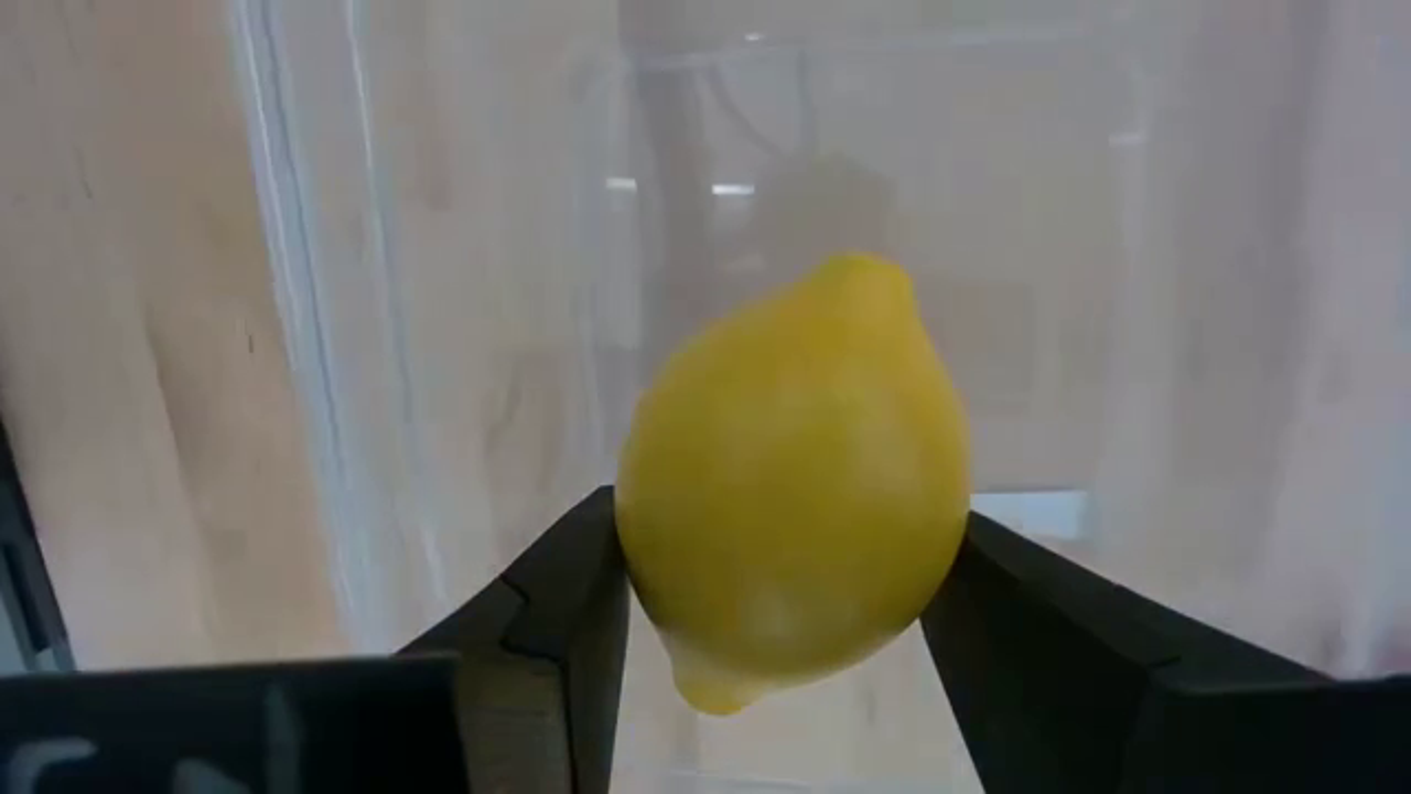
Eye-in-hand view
- With the gripper opened to 0.029 m, will the lemon at (796, 479) fit between the fingers? Return a boolean.
- False
